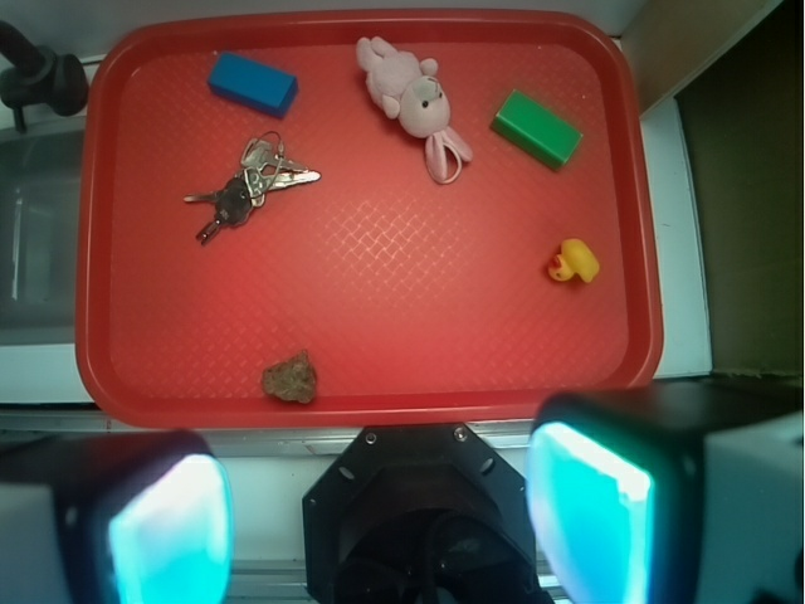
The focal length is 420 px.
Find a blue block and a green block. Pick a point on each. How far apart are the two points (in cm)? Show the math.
Blue block: pixel (253, 83), depth ~ 30.3 cm
Green block: pixel (538, 128), depth ~ 30.0 cm
Offset in the image plane ~ 21.5 cm
Depth offset = 30.3 - 30.0 = 0.3 cm
Straight-line distance = sqrt(offset in the image plane**2 + depth offset**2) = sqrt(21.5**2 + 0.3**2) = 21.5 cm
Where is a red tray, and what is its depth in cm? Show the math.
Pixel: (364, 378)
Edge pixels: (81, 223), (650, 214)
Apparent span = sqrt((650 - 81)**2 + (223 - 214)**2) = 569 px
Actual span ~ 41.6 cm
Depth = focal length * actual span / apparent span = 420 * 41.6 / 569 = 30.7 cm
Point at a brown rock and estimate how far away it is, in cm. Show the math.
Pixel: (289, 378)
Edge pixels: (268, 395), (315, 371)
Apparent span = sqrt((315 - 268)**2 + (395 - 371)**2) = 53 px
Actual span ~ 3.7 cm
Depth = focal length * actual span / apparent span = 420 * 3.7 / 53 = 29.3 cm
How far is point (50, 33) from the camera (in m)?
0.293
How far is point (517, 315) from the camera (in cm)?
30.1
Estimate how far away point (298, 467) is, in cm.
29.8
